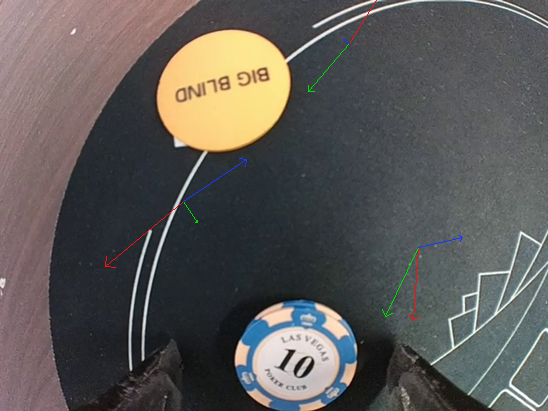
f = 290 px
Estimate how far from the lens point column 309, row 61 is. 3.8 inches.
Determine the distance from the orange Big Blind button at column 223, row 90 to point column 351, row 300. 3.4 inches.
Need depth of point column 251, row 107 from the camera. 3.7 inches.
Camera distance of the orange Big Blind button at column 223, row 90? 3.7 inches.
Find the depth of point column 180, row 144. 3.8 inches.
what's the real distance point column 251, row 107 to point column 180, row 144 1.1 inches.
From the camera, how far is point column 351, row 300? 3.7 inches.
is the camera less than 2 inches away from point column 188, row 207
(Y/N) N.
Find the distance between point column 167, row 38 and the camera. 3.9 inches.
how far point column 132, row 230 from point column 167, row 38 3.2 inches.
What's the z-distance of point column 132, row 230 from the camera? 3.8 inches.
